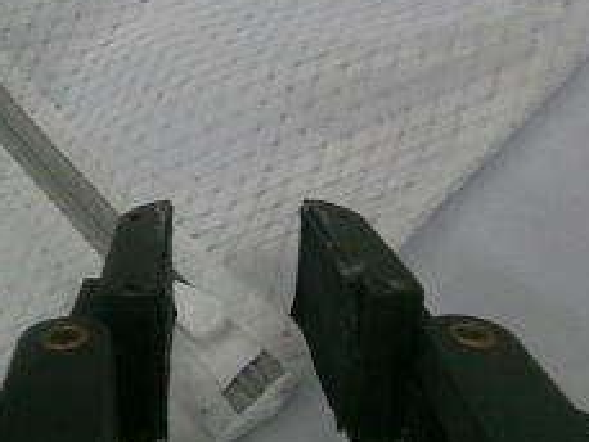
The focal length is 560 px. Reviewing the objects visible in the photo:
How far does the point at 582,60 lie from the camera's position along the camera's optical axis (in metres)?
0.16

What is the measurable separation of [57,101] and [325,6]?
3.48 inches

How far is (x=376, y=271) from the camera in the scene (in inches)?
3.20

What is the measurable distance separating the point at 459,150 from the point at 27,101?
127 mm

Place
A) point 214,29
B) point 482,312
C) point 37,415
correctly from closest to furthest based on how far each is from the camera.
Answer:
point 37,415
point 482,312
point 214,29

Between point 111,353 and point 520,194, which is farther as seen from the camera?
point 520,194

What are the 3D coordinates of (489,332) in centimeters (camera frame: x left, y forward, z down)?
(-2.5, 7.7, 1.5)

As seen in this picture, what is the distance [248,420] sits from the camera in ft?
0.35

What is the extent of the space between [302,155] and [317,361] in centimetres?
6.6

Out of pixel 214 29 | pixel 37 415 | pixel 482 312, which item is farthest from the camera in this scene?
pixel 214 29

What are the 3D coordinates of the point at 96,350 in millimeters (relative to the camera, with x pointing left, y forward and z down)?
(25, 66, 16)

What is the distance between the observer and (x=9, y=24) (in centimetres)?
17.8

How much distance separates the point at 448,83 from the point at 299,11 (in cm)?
5.5

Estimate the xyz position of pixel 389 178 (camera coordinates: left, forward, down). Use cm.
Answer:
(-2.2, 14.0, -1.0)

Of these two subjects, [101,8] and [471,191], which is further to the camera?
[101,8]

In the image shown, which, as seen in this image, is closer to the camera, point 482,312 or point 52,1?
point 482,312

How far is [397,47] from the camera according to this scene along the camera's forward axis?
160 millimetres

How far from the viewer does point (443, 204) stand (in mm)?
134

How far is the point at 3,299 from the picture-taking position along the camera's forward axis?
132 mm

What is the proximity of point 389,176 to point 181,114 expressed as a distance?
6.2 centimetres

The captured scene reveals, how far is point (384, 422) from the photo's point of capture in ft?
0.27

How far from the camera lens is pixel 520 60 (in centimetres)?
15.2

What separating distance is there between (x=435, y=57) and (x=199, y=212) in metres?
0.07
